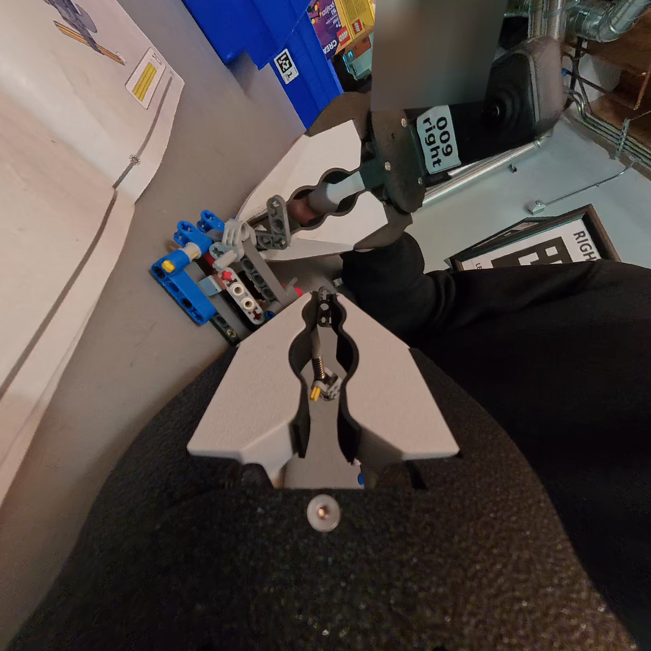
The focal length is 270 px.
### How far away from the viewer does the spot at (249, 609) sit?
4.0 cm

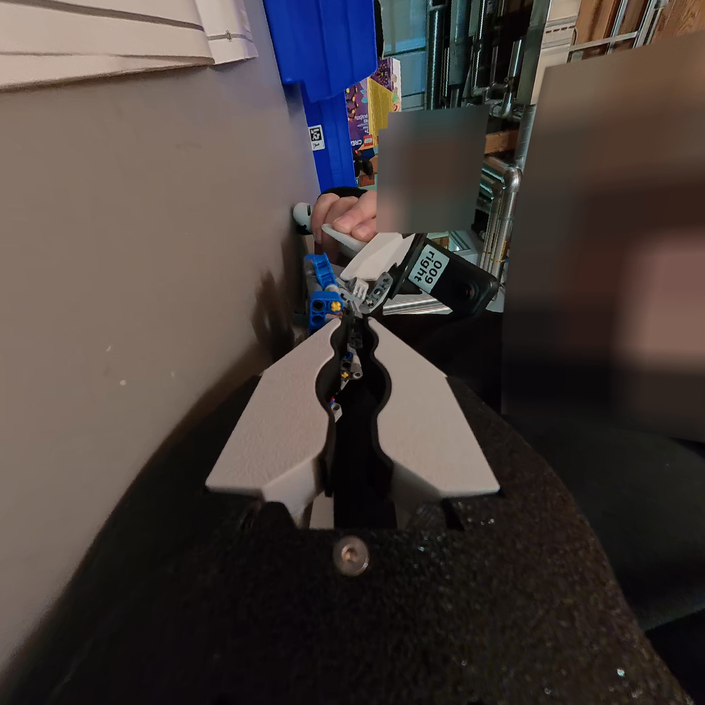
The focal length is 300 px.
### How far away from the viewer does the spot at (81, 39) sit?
6.2 cm

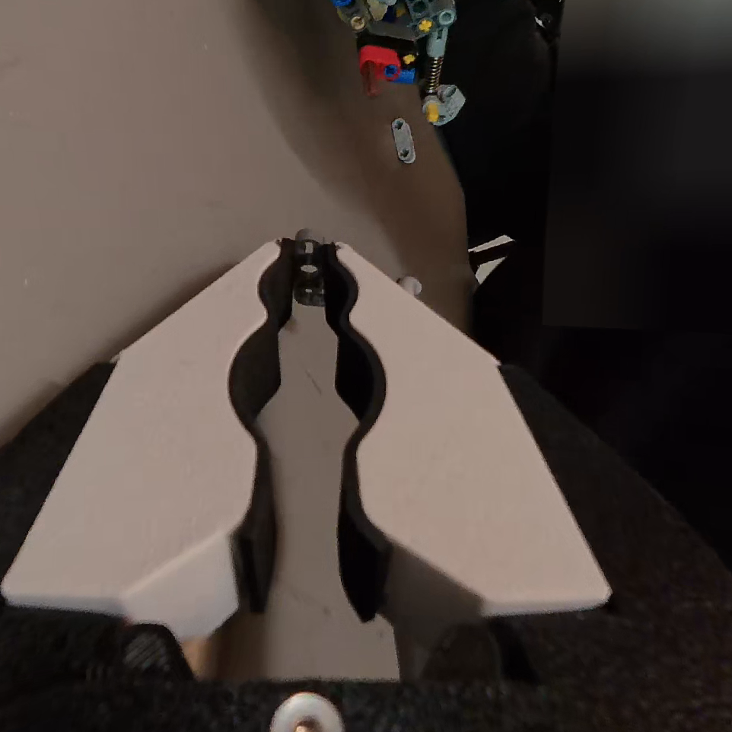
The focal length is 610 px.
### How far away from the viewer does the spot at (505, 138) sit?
41.8 cm

